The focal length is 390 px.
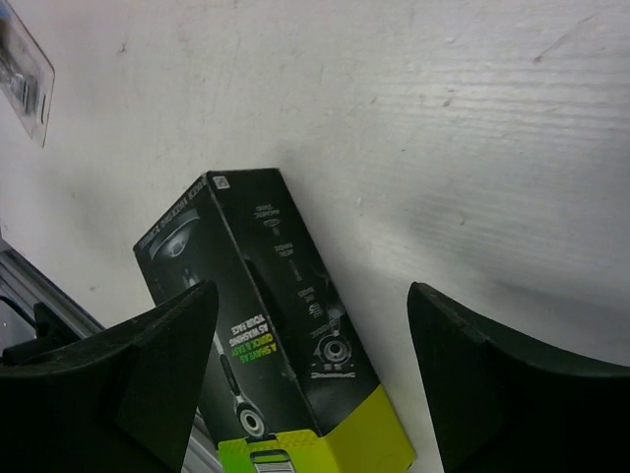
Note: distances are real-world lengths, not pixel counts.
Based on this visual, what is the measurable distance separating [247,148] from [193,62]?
0.255 feet

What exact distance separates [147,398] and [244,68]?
0.666ft

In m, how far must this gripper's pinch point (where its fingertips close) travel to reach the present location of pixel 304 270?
0.056

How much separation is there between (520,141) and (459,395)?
0.106 m

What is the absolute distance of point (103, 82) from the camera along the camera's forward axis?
0.343 m

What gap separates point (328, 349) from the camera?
0.192m

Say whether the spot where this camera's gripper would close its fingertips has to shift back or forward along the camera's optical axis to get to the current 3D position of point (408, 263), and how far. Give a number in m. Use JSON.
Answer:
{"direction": "forward", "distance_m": 0.041}

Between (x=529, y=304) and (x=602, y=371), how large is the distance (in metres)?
0.106

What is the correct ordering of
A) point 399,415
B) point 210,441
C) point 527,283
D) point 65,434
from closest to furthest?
point 65,434 < point 527,283 < point 399,415 < point 210,441

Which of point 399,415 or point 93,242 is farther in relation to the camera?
point 93,242

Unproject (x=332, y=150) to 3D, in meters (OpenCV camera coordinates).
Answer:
(0.010, -0.045, 0.207)

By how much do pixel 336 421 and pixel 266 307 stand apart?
61 millimetres

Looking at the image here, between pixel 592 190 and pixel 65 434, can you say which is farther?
pixel 592 190

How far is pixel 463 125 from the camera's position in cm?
16.4

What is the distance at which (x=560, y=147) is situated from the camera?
0.144 m

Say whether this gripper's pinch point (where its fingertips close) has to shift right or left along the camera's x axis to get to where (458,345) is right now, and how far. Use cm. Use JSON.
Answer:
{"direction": "right", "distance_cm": 3.8}

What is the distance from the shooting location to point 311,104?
21.0cm

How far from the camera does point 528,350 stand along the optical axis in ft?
0.259

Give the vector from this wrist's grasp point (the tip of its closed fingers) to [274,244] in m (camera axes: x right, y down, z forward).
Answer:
(-0.017, -0.014, 0.050)

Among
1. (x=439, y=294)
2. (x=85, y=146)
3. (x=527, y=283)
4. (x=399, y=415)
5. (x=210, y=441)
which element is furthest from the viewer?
(x=85, y=146)

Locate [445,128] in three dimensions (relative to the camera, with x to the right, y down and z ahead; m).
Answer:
(0.058, -0.046, 0.169)

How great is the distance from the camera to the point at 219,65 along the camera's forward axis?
9.81 inches

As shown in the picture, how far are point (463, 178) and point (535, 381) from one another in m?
0.120

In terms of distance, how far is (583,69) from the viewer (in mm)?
136

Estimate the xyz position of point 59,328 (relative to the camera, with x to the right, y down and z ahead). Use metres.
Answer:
(-0.329, 0.121, 0.498)

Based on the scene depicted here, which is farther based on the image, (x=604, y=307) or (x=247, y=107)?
(x=247, y=107)

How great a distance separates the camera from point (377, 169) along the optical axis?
0.192 metres
